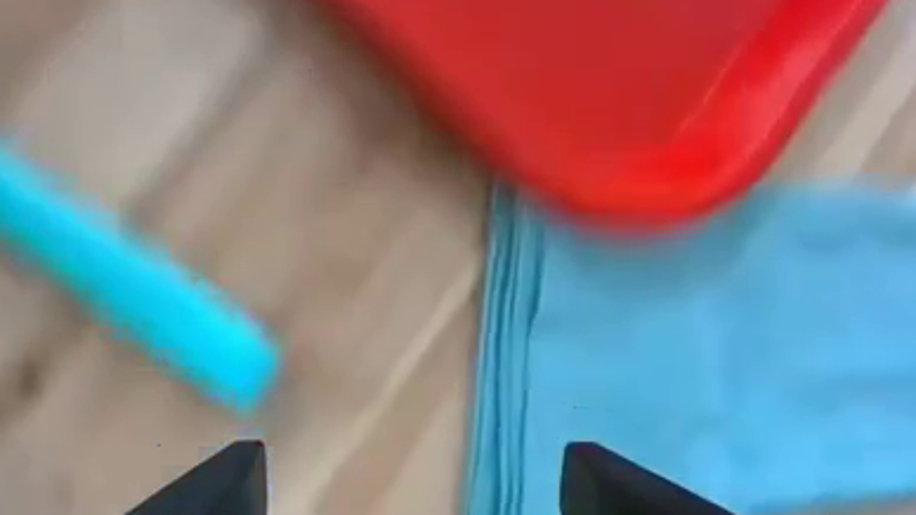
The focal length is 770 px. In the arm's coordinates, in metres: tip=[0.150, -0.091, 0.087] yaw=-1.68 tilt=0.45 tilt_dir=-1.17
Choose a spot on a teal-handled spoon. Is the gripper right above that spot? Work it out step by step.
Teal-handled spoon: at (46, 225)
Where the gripper would land: (256, 382)
Error right in the image: about -0.047 m
Error up in the image: about 0.038 m
Image right, in the arm's axes = (cos(yaw), sin(yaw)) = (cos(-1.68), sin(-1.68)) = (-0.109, -0.994)
Image up, in the arm's axes = (-sin(yaw), cos(yaw)) = (0.994, -0.109)
Move = error right * image right + error up * image up = -0.047 * (-0.109, -0.994) + 0.038 * (0.994, -0.109) = (0.043, 0.043) m
Target = tip + move = (0.150, -0.091) + (0.043, 0.043) = (0.193, -0.048) m
Distance to move = sqrt(0.043^2 + 0.043^2) = 0.061 m
Lined up (within 0.02 m)? 0.061 >= 0.02, so no
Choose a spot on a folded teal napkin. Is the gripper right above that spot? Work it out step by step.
Folded teal napkin: at (751, 364)
Where the gripper would land: (256, 382)
Error right in the image: about 0.182 m
Error up in the image: about -0.009 m, after correcting for the viewing angle (in raw pixels, the point is above the landing spot)
Image right, in the arm's axes = (cos(yaw), sin(yaw)) = (cos(-1.68), sin(-1.68)) = (-0.109, -0.994)
Image up, in the arm's axes = (-sin(yaw), cos(yaw)) = (0.994, -0.109)
Move = error right * image right + error up * image up = 0.182 * (-0.109, -0.994) + (-0.009) * (0.994, -0.109) = (-0.029, -0.180) m
Target = tip + move = (0.150, -0.091) + (-0.029, -0.180) = (0.121, -0.271) m
Distance to move = sqrt((-0.029)^2 + (-0.180)^2) = 0.182 m
Lined up (within 0.02 m)? 0.182 >= 0.02, so no
